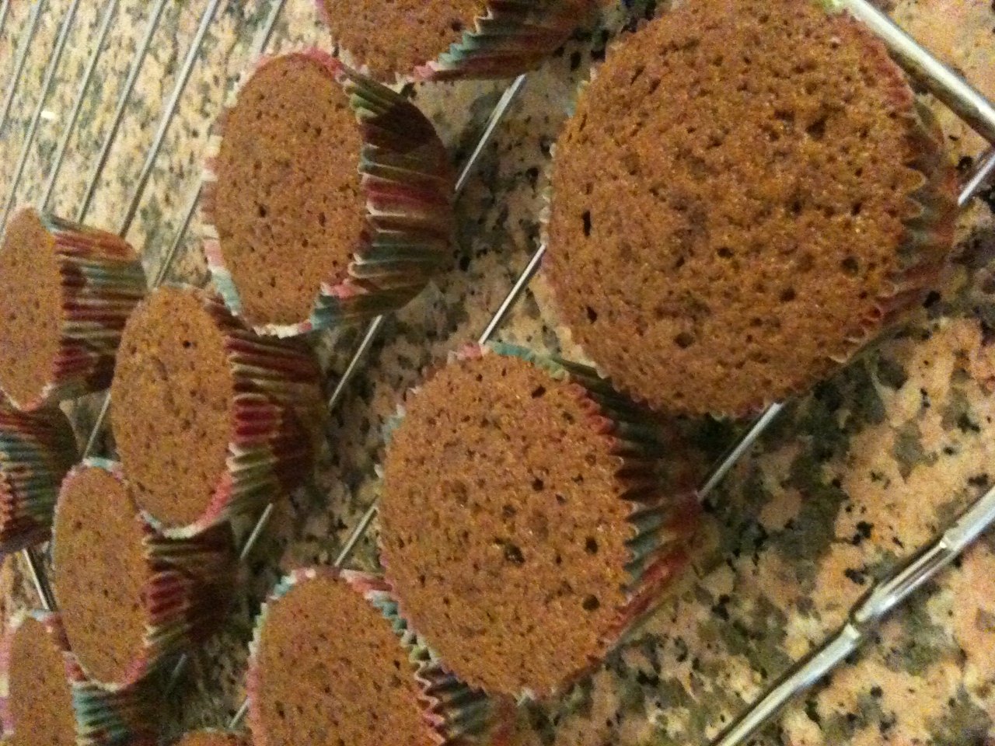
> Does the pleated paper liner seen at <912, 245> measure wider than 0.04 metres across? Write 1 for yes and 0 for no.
1
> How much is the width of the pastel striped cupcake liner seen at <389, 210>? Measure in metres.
0.057
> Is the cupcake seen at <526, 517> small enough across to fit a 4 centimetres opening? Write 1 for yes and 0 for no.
0
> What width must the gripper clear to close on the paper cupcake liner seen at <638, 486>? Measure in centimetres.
6.0
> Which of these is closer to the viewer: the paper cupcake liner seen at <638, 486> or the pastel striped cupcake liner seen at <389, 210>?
paper cupcake liner
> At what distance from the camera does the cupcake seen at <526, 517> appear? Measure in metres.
0.274
